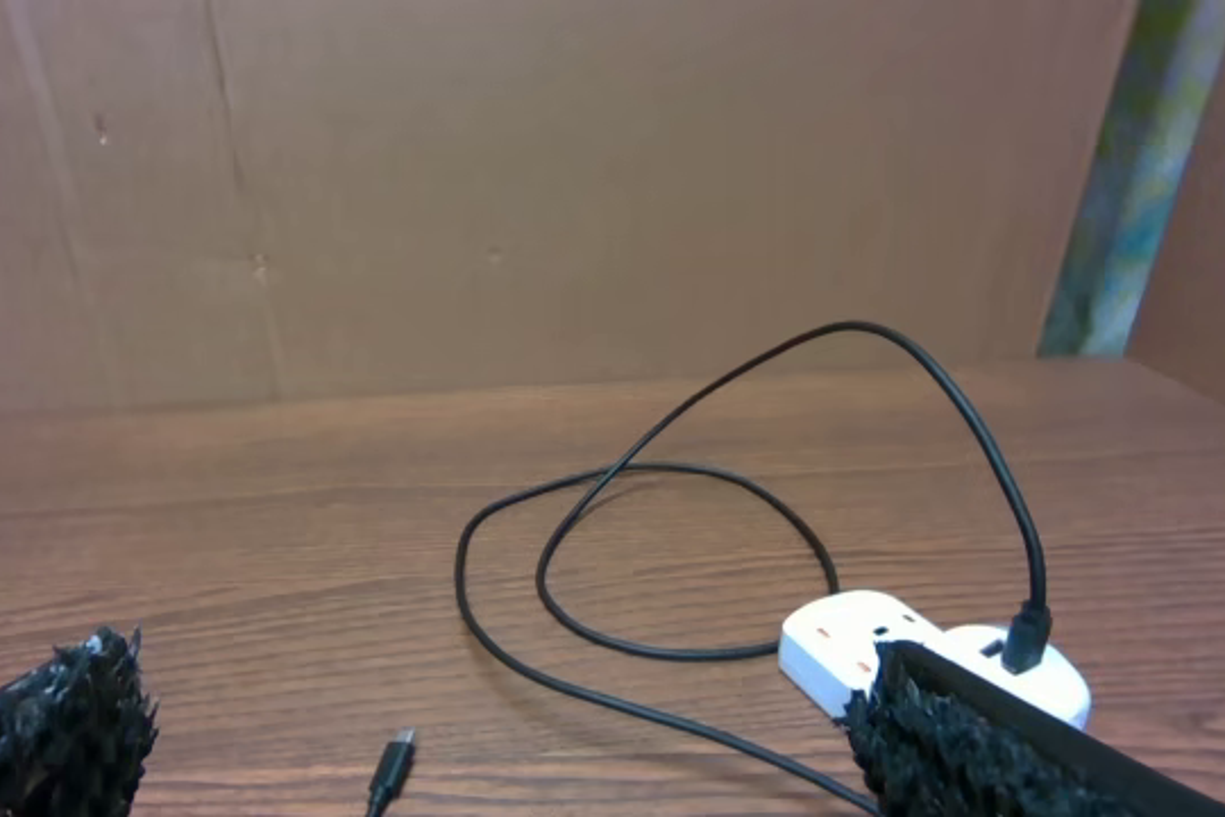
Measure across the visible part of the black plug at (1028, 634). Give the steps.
Real span ~ 2.4 cm
Endpoints: (1017, 672), (1037, 607)
Span in the image = sqrt((1037 - 1017)**2 + (672 - 607)**2) = 68 px
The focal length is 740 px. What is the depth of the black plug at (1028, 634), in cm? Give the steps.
Depth = focal length * real span / span in the image = 740 * 2.4 / 68 = 26.1 cm
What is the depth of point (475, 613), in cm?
38.5
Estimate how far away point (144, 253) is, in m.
0.598
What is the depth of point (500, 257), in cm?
61.0
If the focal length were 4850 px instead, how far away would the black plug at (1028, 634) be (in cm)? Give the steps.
Depth = focal length * real span / span in the image = 4850 * 2.4 / 68 = 171.2 cm
